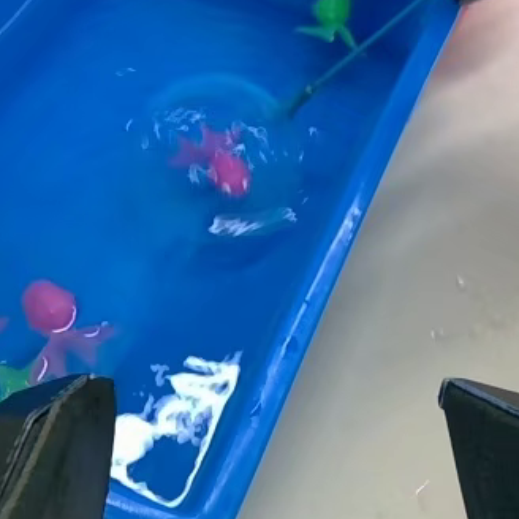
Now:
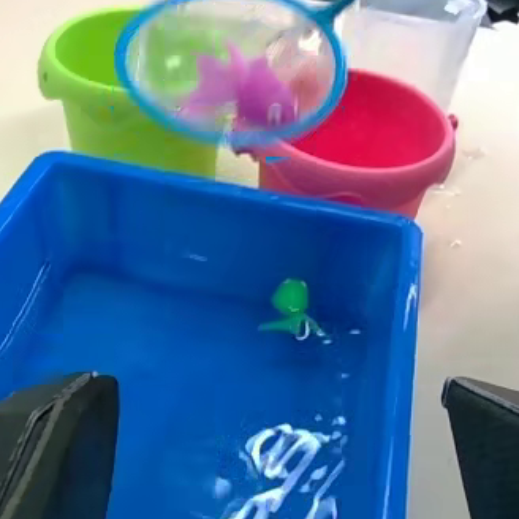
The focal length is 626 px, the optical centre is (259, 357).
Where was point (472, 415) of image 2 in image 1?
on the gripper
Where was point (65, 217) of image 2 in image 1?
out of view
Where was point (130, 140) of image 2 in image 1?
out of view
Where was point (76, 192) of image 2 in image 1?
out of view
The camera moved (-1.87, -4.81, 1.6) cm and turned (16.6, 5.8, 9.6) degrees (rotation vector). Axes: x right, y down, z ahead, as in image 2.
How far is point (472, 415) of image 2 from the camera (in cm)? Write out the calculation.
Same point in image 1: it moves with the camera, so can't triangulate
Estimated depth ~ 8.9 cm
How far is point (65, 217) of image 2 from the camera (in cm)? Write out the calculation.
Same point in image 1: out of view, so can't triangulate
Estimated depth ~ 30.6 cm
